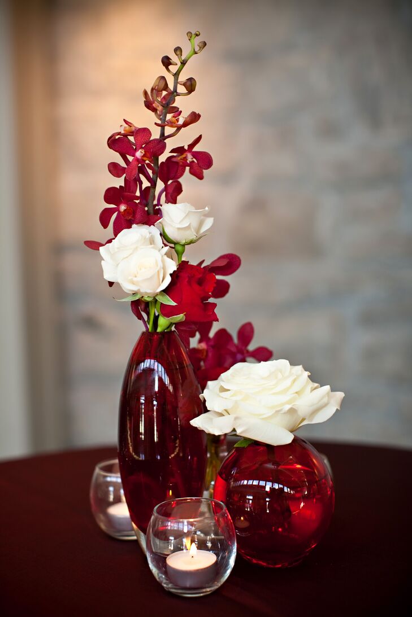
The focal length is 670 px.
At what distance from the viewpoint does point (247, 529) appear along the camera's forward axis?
0.74 meters

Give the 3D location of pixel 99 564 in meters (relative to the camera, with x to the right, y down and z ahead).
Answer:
(-0.13, 0.31, 0.80)

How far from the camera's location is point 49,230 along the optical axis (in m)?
2.37

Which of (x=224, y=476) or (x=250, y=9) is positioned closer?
(x=224, y=476)

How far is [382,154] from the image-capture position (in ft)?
6.86

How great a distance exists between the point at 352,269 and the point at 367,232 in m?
0.13

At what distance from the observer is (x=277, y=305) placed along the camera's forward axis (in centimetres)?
222

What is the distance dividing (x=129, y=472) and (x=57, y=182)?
1759 mm

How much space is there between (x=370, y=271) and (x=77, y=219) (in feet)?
3.36

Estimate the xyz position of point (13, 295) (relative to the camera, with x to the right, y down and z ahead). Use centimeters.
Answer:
(-65, -4, 224)

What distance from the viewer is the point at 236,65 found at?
85.9 inches

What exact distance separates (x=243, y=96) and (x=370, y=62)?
1.35 ft

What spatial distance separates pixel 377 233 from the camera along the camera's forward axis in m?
2.12

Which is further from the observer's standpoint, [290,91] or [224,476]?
[290,91]

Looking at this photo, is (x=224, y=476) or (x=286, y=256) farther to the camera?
(x=286, y=256)

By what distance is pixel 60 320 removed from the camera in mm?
2420

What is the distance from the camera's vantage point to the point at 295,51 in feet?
6.98

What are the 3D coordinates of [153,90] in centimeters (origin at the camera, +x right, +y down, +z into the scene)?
(-7, -28, 85)

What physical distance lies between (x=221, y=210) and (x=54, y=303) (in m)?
0.70

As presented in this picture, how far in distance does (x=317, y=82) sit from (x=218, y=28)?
1.24ft

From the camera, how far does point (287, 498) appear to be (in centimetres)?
73
